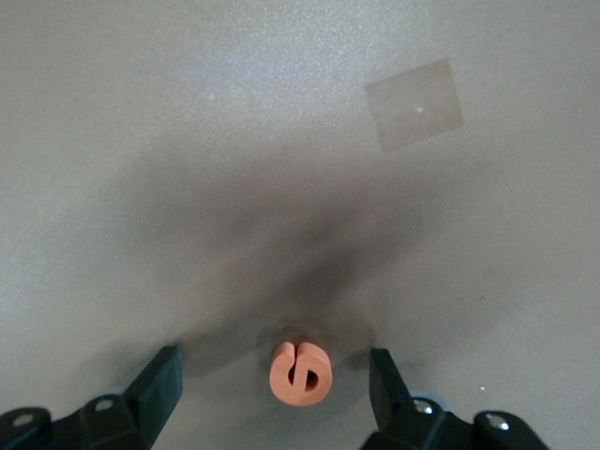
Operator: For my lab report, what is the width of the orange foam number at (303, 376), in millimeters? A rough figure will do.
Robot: Approximately 24 millimeters
